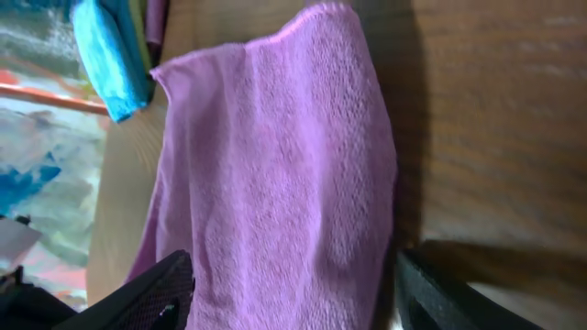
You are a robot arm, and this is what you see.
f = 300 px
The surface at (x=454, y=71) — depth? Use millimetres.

90 millimetres

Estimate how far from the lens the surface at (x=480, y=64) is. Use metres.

0.085 metres

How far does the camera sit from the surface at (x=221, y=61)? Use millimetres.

216 millimetres

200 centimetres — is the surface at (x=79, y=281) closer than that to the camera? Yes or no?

Yes

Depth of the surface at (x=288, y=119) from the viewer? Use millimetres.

147 millimetres

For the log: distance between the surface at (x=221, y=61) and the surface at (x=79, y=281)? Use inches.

49.4 inches

